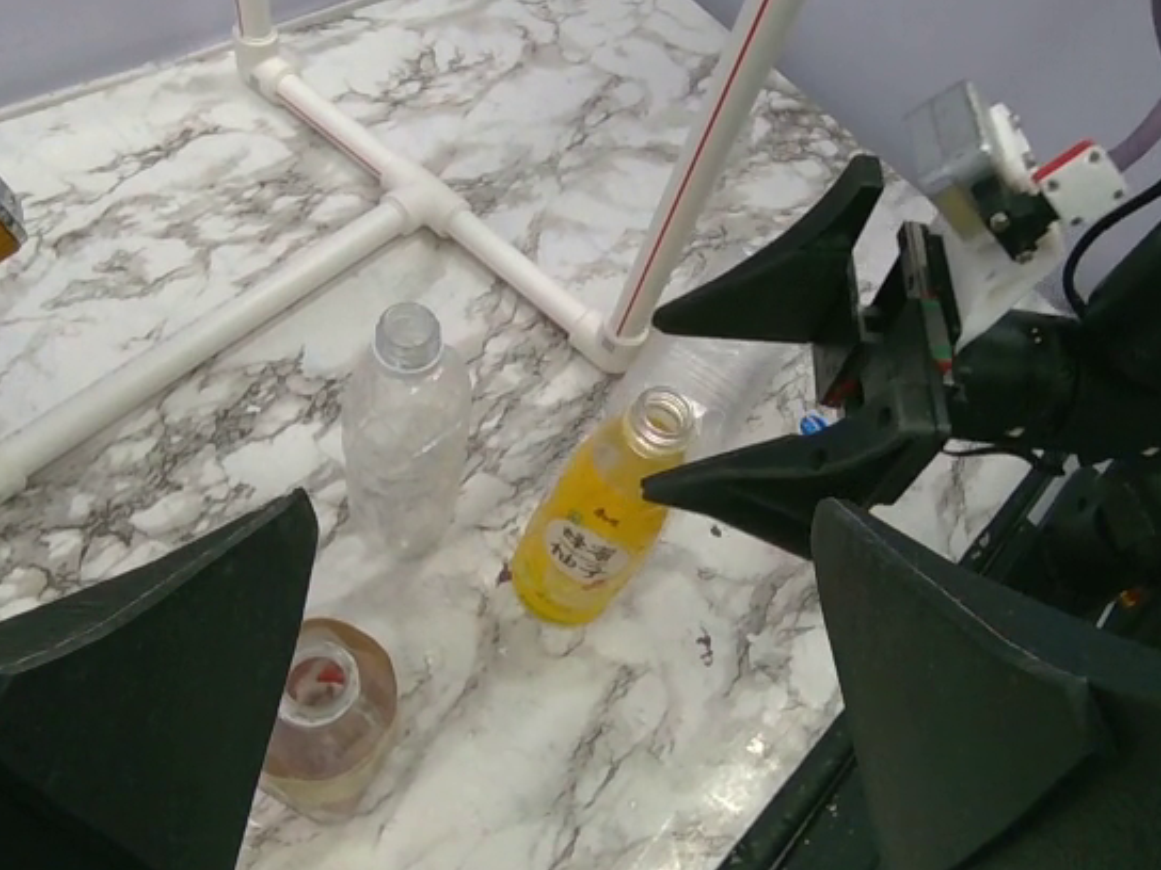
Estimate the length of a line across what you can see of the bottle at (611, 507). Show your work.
True span ≈ 5.7 cm
Endpoints: (562, 474), (656, 538)
Span in pixels = √((656 − 562)² + (538 − 474)²) = 114 px
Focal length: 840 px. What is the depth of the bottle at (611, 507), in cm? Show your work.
Distance from the camera = focal length × true span / span in pixels = 840 × 5.7 / 114 = 42.0 cm
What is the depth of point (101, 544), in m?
0.478
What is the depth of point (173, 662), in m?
0.100
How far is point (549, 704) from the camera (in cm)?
49.8
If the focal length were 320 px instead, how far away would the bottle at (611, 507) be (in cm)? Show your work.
Distance from the camera = focal length × true span / span in pixels = 320 × 5.7 / 114 = 16.0 cm
